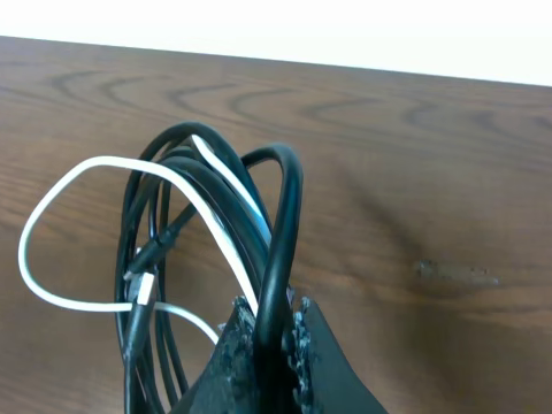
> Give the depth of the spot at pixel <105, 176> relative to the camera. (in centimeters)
46.8 cm
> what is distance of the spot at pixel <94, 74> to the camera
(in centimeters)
57.6 cm
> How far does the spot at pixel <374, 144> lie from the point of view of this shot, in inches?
18.8 in
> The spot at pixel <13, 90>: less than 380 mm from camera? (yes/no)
no
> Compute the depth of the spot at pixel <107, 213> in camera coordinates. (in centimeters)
43.8 cm
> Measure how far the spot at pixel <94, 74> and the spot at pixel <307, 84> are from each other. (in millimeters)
333 mm
